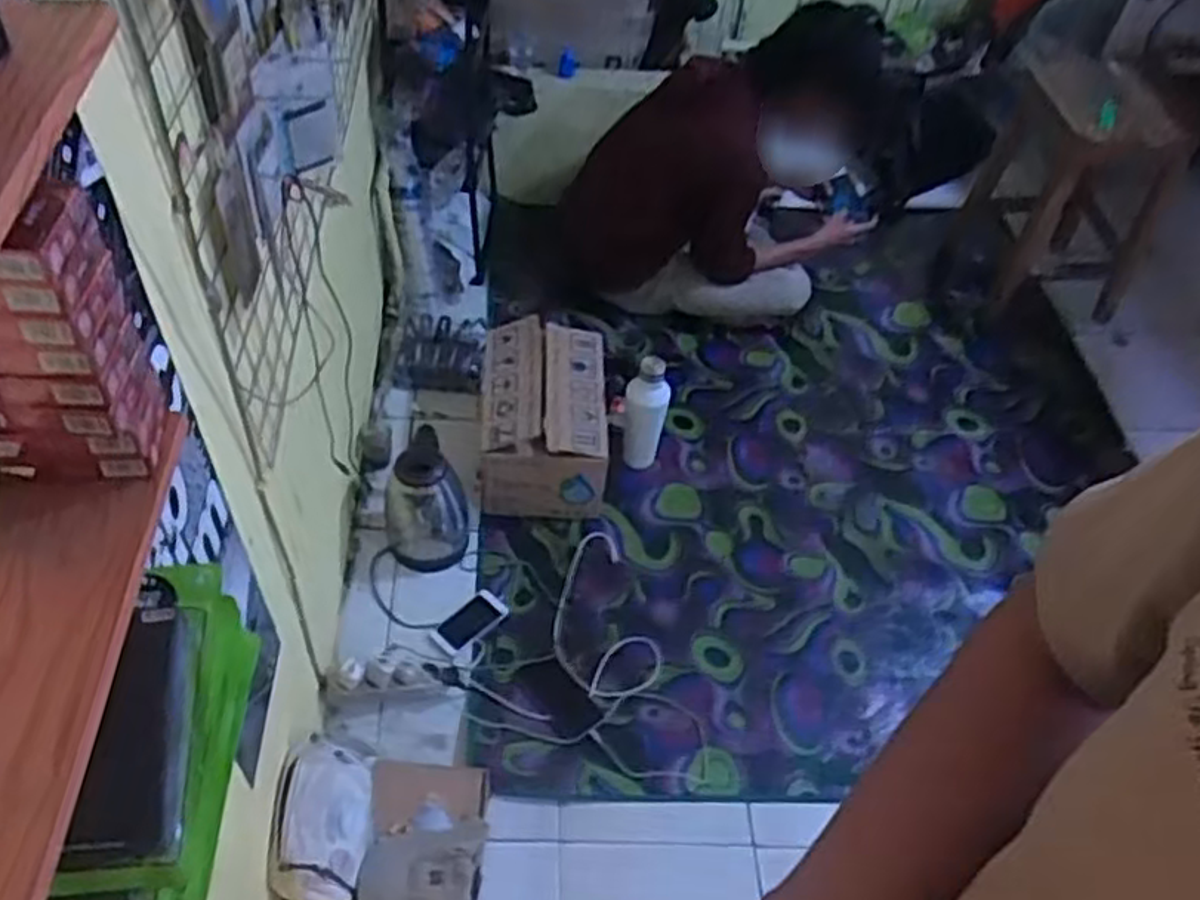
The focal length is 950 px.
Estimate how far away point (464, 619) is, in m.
1.673
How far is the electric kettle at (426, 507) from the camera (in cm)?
173.8
